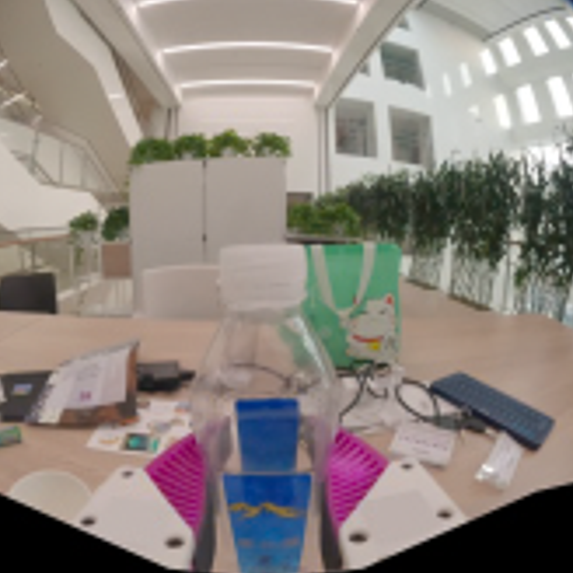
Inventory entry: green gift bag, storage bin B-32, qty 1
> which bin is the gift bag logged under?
Bin B-32
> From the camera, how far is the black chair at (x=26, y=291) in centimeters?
120.4 centimetres
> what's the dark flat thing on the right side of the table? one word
Keyboard
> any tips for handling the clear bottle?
Grip it gently around the body and keep it upright so the thin plastic doesn't get crushed.
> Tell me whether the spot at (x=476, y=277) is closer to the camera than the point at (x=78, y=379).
no
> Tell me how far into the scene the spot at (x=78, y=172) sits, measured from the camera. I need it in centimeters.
421.4 centimetres
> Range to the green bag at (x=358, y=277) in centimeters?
59.2 centimetres
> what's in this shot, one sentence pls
A gripper with magenta fingers holds a clear bottle over a cluttered wooden table in a bright, plant-filled atrium.
